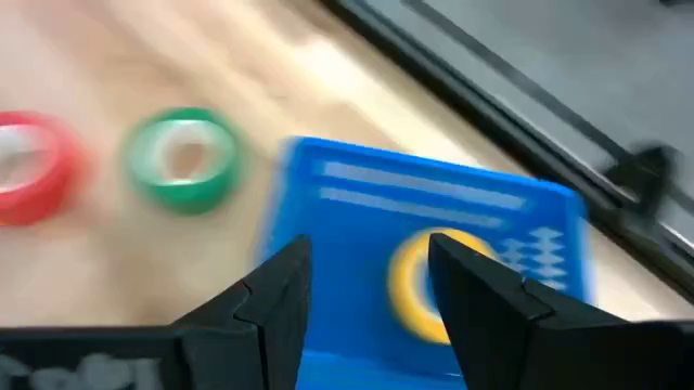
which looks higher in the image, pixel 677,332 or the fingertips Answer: The fingertips.
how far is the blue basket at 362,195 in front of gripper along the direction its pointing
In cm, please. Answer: 10.8 centimeters.
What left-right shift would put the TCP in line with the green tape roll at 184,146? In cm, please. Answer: Left 11.6 centimeters.
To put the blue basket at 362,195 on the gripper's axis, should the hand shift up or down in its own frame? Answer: Down.
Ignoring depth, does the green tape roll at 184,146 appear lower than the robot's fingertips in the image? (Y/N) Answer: N.
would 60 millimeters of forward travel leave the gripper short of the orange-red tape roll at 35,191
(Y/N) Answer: Y.
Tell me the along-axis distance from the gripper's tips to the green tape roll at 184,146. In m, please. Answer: 0.129 meters.
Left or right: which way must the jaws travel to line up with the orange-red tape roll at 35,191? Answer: Left.
